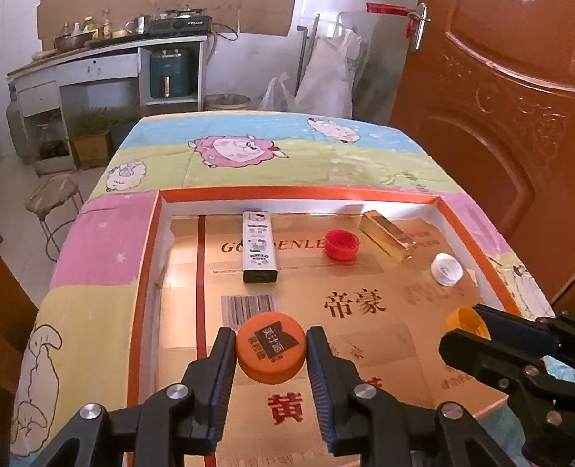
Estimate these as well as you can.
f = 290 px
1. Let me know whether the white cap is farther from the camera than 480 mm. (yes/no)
no
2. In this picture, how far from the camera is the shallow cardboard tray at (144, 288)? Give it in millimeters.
173
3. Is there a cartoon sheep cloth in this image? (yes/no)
yes
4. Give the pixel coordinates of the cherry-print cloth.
not in frame
